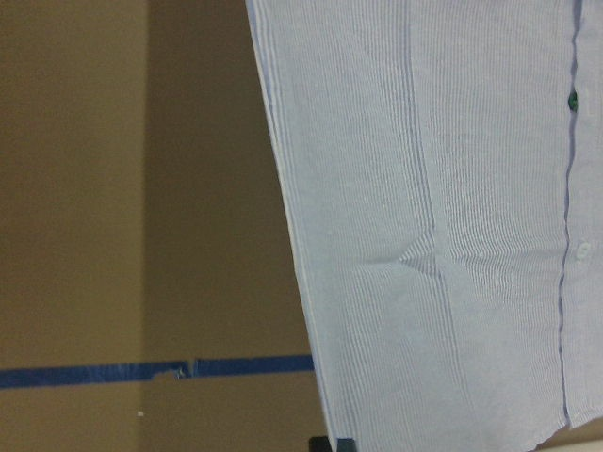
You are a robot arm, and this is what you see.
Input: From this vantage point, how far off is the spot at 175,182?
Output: 0.23 meters
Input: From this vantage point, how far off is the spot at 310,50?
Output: 0.25 meters
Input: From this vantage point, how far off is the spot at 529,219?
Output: 0.30 meters
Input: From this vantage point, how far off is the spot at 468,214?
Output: 0.28 meters
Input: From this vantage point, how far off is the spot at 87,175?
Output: 0.22 meters
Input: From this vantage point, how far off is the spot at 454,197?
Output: 0.28 meters
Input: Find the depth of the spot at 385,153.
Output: 0.26 meters
